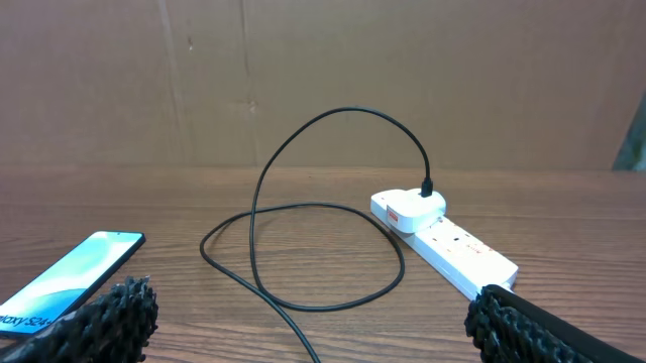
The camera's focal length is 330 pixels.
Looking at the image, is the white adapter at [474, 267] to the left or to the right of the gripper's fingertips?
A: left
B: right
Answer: B
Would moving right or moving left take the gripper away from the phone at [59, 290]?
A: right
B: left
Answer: A
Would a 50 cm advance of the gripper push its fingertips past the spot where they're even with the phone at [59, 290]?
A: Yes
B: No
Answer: A
